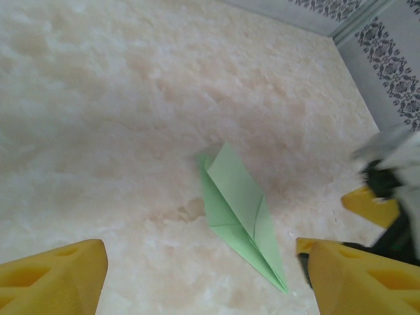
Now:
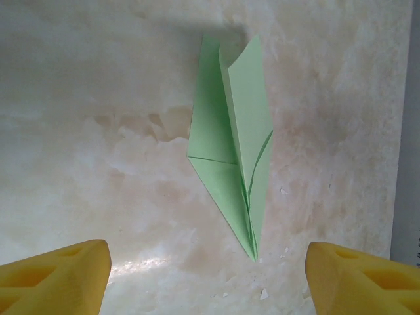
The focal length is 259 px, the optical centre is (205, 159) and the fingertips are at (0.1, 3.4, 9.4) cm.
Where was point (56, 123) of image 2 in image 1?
[131, 226]
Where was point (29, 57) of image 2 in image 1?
[114, 197]
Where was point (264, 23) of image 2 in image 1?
[232, 132]
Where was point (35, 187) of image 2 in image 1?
[127, 264]
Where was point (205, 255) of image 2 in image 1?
[243, 294]
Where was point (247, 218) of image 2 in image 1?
[266, 260]
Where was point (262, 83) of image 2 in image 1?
[241, 167]
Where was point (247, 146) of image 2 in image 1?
[243, 210]
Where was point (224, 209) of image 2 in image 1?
[246, 257]
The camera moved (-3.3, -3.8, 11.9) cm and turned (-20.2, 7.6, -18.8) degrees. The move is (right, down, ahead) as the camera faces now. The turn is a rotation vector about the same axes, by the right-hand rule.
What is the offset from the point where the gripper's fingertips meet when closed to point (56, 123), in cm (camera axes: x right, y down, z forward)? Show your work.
Same point in image 1: (131, 226)
Lens distortion: small
With the camera's turn undone = (131, 226) rotated by (20.2, -7.6, 18.8) degrees = (90, 101)
Shift in x = 90 - 56 = 34 px
Pixels from centre = 90 - 205 = -115 px
Depth = (focal length × move right - pixels from centre × move ahead) / shift = (259 × (-3.3) - (-115) × 11.9) / 34 = (-854.7 - (-1368.5)) / 34 = 513.8 / 34 = 15.1 cm
Right of the camera ≈ -8.8 cm
Down from the camera ≈ -2.2 cm
From the fingertips = (right, down, depth) - fingertips = (-8.8, -2.2, 15.1) - (0.1, 3.4, 9.4) = (-8.9, -5.6, 5.7) cm
Would the fingertips close on that exact spot? no
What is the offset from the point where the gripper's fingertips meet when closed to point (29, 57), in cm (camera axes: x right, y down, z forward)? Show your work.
Same point in image 1: (114, 197)
Lens distortion: small
With the camera's turn undone = (114, 197) rotated by (20.2, -7.6, 18.8) degrees = (77, 65)
Shift in x = 77 - 29 = 48 px
Pixels from centre = 77 - 205 = -128 px
Depth = (focal length × move right - pixels from centre × move ahead) / shift = (259 × (-3.3) - (-128) × 11.9) / 48 = (-854.7 - (-1523.2)) / 48 = 668.5 / 48 = 13.9 cm
Right of the camera ≈ -9.6 cm
Down from the camera ≈ -5.6 cm
From the fingertips = (right, down, depth) - fingertips = (-9.6, -5.6, 13.9) - (0.1, 3.4, 9.4) = (-9.7, -9.0, 4.5) cm
Would the fingertips close on that exact spot? no
